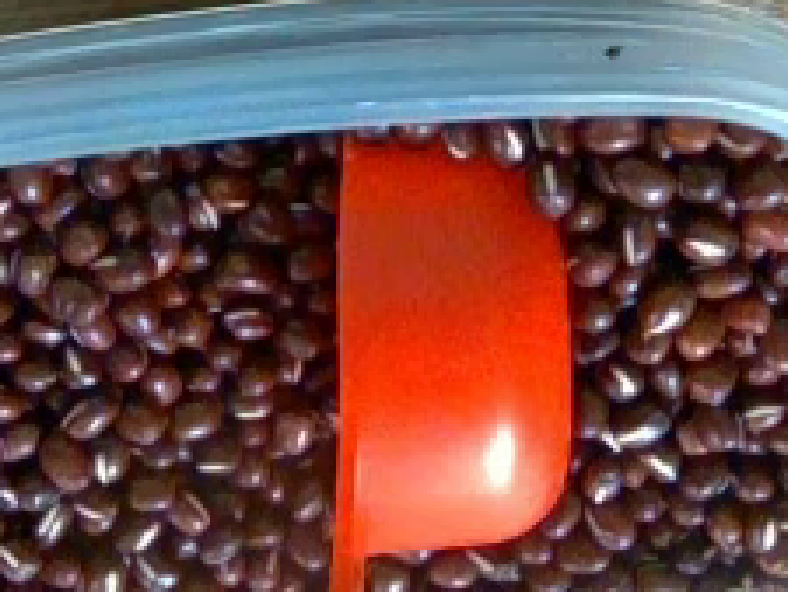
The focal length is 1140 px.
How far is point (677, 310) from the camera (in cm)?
14.6
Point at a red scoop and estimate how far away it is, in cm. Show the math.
Location: (450, 383)
Endpoints: (338, 470), (569, 479)
Apparent size = √((569 - 338)² + (479 - 470)²) = 231 px
Real size ≈ 3.0 cm
Distance from the camera = focal length × real size / apparent size = 1140 × 3.0 / 231 = 14.8 cm
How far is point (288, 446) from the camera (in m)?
0.154
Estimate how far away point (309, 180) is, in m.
0.150
